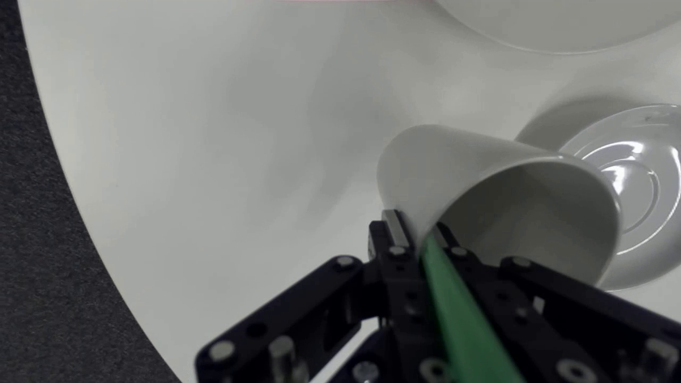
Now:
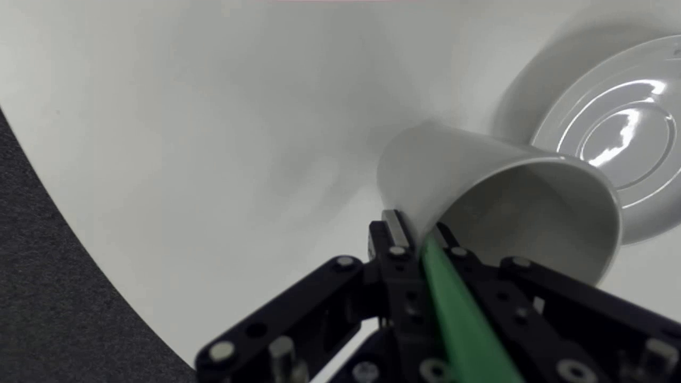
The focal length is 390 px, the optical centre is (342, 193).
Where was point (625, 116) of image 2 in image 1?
[613, 171]
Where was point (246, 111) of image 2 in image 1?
[277, 174]
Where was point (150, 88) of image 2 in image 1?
[195, 156]
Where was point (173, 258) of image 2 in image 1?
[205, 308]
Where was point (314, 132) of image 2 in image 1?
[337, 190]
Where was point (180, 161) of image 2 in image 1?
[217, 219]
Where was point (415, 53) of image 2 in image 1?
[424, 122]
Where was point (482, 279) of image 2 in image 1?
on the gripper
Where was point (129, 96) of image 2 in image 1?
[176, 163]
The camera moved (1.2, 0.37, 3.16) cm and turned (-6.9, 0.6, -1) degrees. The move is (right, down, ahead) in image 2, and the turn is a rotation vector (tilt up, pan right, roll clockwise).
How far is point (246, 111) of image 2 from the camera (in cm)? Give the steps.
In image 1: (277, 174)
Lens distortion: small
Without the rotation = (277, 174) rotated by (6.9, -0.6, 1) degrees = (273, 125)
Disparity in x = 273 - 246 = 27 px
Pixels from centre = 273 - 342 = -69 px
Depth = (focal length * move right - pixels from centre * move ahead) / disparity = (390 * 1.2 - (-69) * 3.16) / 27 = (468 - (-218.04)) / 27 = 686.04 / 27 = 25.4 cm
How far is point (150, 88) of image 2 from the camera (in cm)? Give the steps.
In image 1: (195, 156)
Lens distortion: small
Without the rotation = (195, 156) rotated by (6.9, -0.6, 1) degrees = (189, 105)
Disparity in x = 189 - 150 = 39 px
Pixels from centre = 189 - 342 = -153 px
Depth = (focal length * move right - pixels from centre * move ahead) / disparity = (390 * 1.2 - (-153) * 3.16) / 39 = (468 - (-483.48)) / 39 = 951.48 / 39 = 24.4 cm
